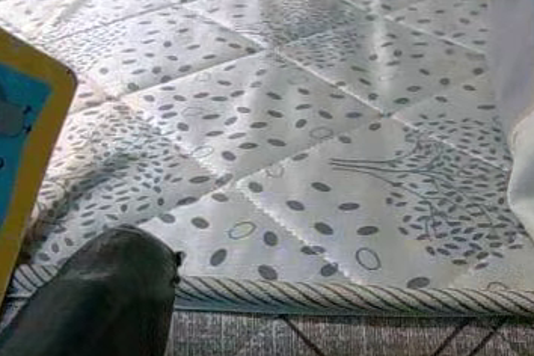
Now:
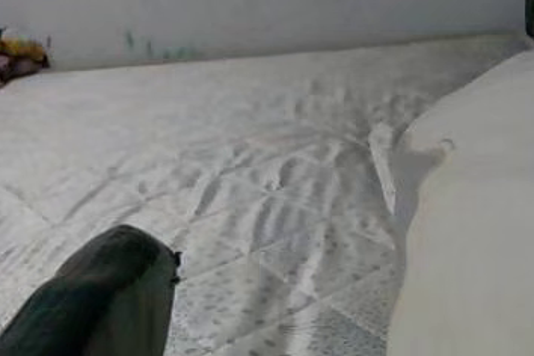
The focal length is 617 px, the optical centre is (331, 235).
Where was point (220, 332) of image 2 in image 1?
out of view
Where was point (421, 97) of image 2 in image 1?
out of view
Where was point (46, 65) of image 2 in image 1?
out of view
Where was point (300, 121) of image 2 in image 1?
out of view
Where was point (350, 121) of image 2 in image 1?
out of view
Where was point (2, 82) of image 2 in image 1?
out of view
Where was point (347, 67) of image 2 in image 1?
out of view
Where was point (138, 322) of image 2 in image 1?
on the gripper
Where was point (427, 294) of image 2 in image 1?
out of view
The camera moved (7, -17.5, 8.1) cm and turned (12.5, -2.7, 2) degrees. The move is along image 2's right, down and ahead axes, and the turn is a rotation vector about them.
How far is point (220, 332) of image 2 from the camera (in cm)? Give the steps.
In image 1: out of view, so can't triangulate
Estimated depth ≈ 44.9 cm
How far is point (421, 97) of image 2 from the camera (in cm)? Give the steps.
In image 1: out of view, so can't triangulate
Estimated depth ≈ 91.5 cm
